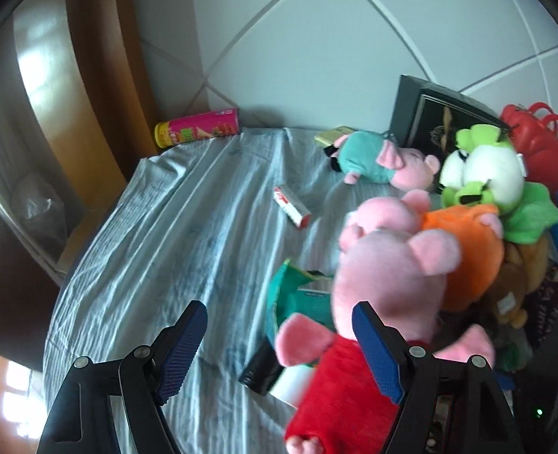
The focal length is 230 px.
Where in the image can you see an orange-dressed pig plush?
(463, 243)

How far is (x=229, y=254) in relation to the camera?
313 mm

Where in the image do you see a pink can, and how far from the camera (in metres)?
(197, 128), 0.495 metres

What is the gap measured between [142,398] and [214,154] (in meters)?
0.48

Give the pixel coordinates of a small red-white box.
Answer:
(291,206)

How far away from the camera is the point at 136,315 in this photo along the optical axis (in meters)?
0.25

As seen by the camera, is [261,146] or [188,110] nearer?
[261,146]

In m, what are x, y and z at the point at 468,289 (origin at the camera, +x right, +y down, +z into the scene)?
(0.190, 0.059, 0.170)

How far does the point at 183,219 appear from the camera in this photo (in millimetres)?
348

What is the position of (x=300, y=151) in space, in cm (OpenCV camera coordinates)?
(4.4, -15.8, 47.0)

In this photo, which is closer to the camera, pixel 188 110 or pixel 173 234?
pixel 173 234

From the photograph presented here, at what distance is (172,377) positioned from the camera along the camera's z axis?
6.4 centimetres

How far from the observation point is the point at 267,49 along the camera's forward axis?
1.370 ft

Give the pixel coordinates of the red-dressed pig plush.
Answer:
[349, 399]

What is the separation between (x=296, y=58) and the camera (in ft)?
1.41

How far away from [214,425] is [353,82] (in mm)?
658

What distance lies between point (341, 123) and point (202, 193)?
0.38 metres

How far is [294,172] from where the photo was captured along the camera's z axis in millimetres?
419

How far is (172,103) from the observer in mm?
530

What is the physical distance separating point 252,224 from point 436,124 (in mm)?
413

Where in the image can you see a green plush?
(485, 171)

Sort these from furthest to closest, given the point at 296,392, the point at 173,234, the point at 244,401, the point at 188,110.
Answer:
the point at 188,110 > the point at 173,234 > the point at 244,401 > the point at 296,392
